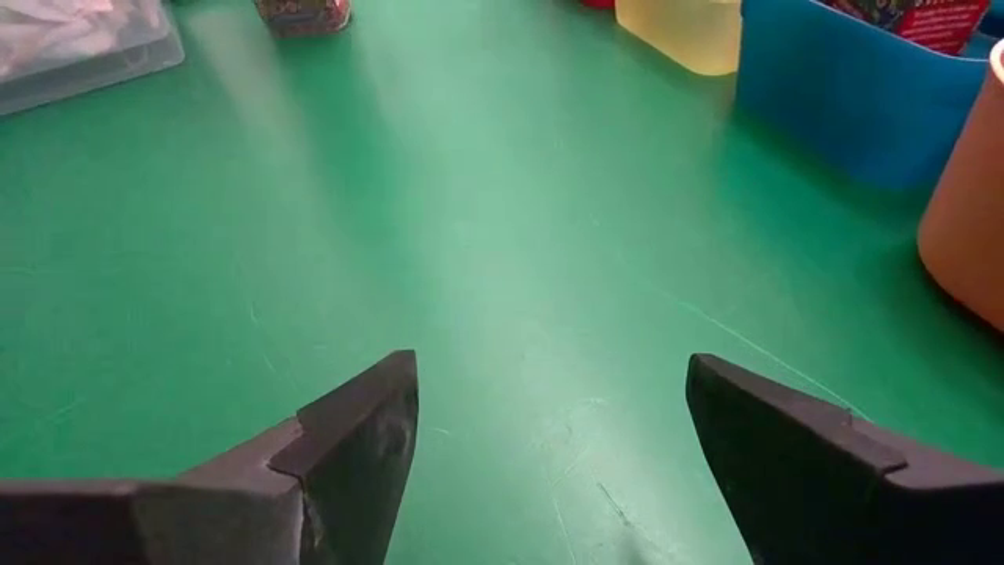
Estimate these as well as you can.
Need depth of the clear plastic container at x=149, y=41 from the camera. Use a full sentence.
The depth of the clear plastic container at x=149, y=41 is 37.2 centimetres.
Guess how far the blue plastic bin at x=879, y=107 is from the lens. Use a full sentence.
The blue plastic bin at x=879, y=107 sits 21.4 centimetres from the camera.
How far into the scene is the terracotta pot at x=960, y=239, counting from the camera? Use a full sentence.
In camera coordinates, the terracotta pot at x=960, y=239 has a depth of 17.7 centimetres.
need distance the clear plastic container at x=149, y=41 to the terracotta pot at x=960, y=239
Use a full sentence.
From the clear plastic container at x=149, y=41 to the terracotta pot at x=960, y=239 it is 49.6 centimetres.
